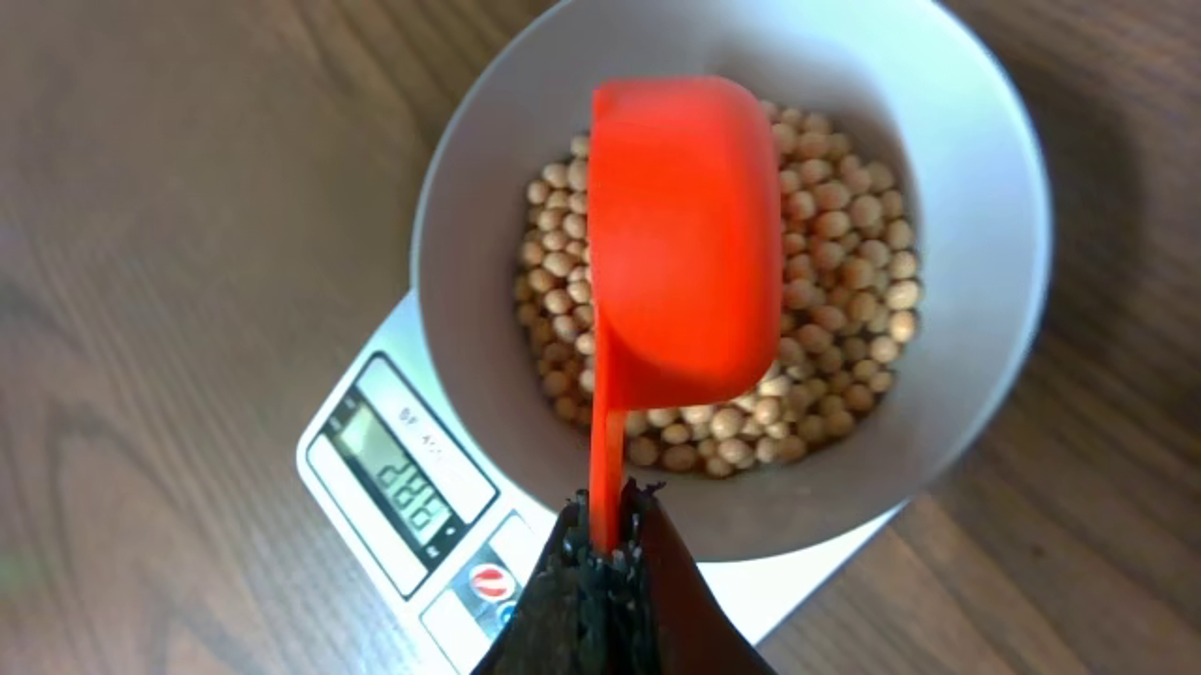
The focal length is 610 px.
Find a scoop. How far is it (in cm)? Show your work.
Location: (682, 162)
Opposite edges: (595, 314), (779, 314)
Span in pixels = 779 - 595 = 184 px
Actual span: about 3.1 cm
Depth = focal length * actual span / span in pixels = 610 * 3.1 / 184 = 10.3 cm
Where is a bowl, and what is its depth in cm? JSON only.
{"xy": [882, 64], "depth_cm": 12.2}
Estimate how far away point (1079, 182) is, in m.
0.168
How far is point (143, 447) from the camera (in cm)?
27.4
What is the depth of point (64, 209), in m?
0.311
